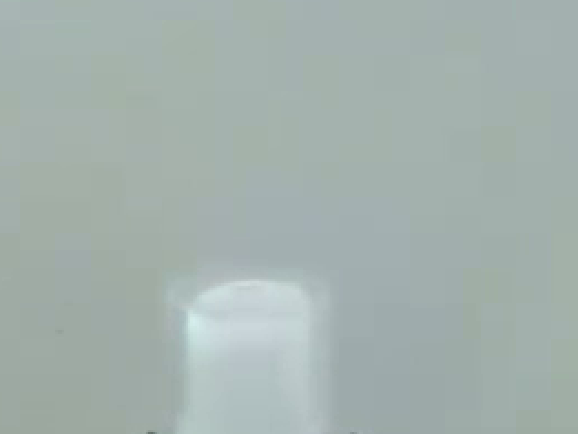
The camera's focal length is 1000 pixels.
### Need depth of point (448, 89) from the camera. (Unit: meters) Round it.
Maybe 0.58 m.

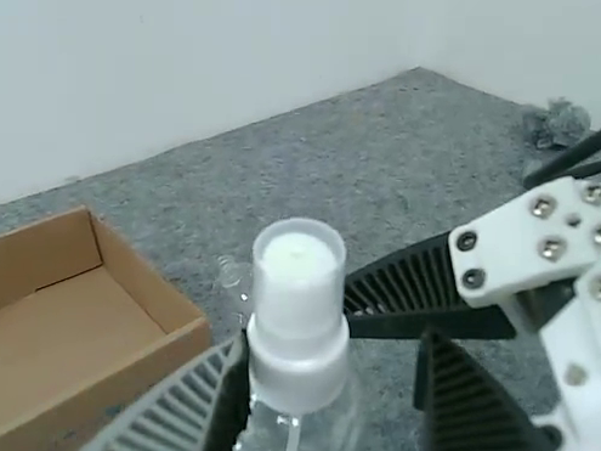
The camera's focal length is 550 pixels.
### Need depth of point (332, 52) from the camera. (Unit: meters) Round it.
Maybe 0.69 m.

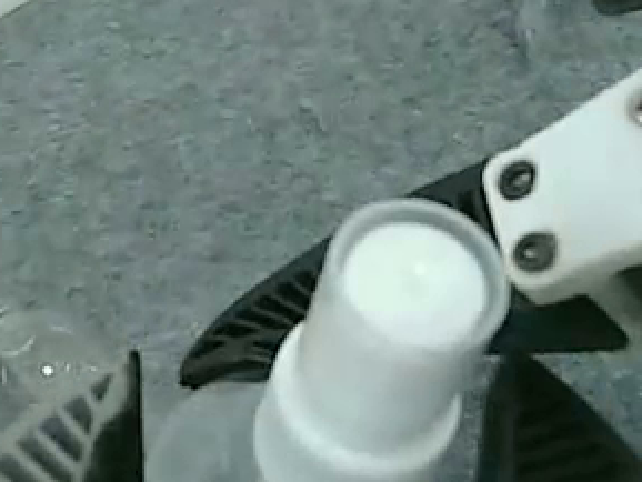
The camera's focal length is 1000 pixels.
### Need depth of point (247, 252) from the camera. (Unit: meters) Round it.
Maybe 0.50 m.

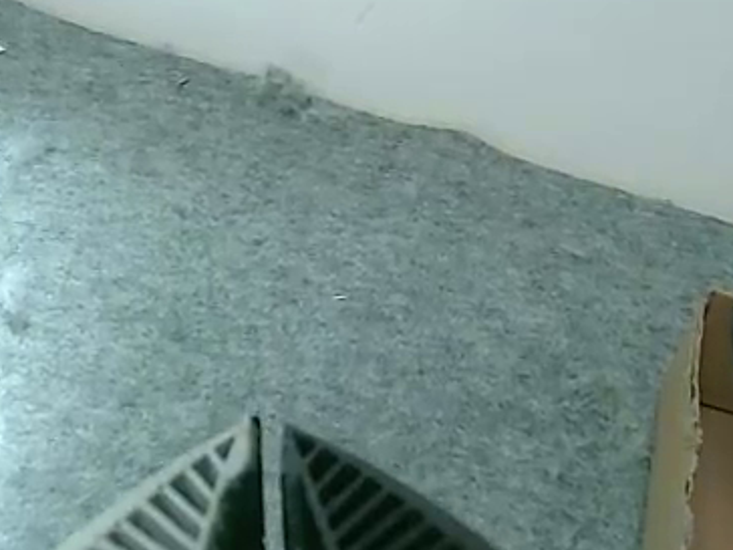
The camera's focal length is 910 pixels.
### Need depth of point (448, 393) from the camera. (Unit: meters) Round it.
Maybe 0.30 m.

